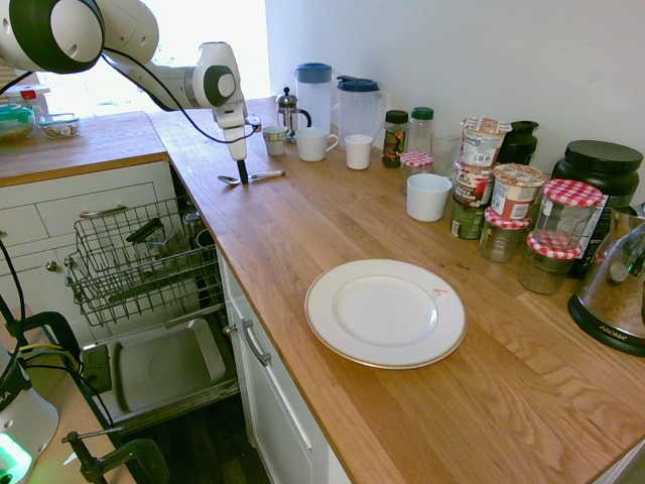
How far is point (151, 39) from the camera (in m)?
0.633
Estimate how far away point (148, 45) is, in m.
0.634
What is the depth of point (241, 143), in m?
0.927
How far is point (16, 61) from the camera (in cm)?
47.7
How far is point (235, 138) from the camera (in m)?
0.920
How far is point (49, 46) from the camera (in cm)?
44.6
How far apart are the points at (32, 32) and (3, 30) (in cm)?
4.2
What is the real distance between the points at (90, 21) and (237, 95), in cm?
47.5
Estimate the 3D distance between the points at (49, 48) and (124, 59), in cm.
20.9
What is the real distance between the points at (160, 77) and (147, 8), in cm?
22.5
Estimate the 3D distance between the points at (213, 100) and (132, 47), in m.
0.228
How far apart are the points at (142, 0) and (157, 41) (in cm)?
6.0
